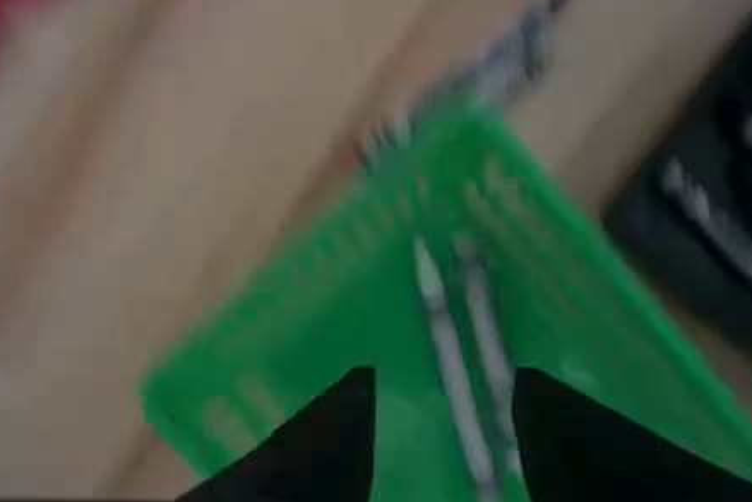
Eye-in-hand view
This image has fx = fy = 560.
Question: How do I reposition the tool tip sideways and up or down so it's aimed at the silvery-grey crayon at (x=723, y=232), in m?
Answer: right: 0.099 m, then up: 0.013 m

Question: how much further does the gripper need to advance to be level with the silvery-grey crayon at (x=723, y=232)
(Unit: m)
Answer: 0.086 m

